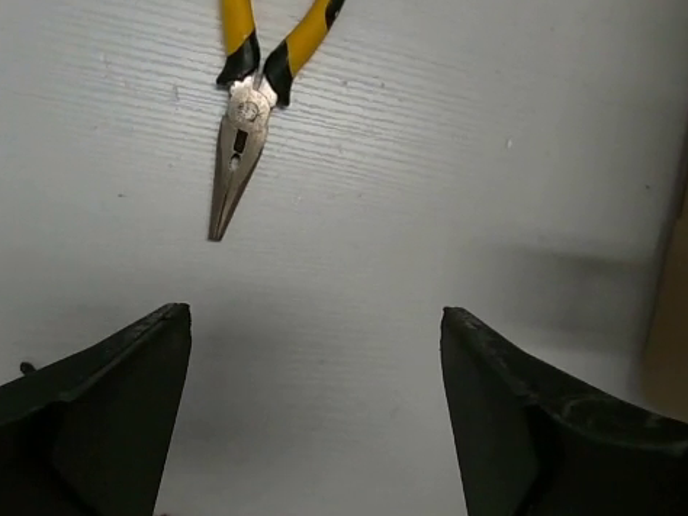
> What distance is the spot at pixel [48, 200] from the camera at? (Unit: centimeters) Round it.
25cm
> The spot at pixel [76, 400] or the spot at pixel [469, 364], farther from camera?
the spot at pixel [469, 364]
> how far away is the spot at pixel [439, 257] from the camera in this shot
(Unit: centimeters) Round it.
29cm
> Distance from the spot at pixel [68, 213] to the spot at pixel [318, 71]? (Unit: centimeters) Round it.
13cm
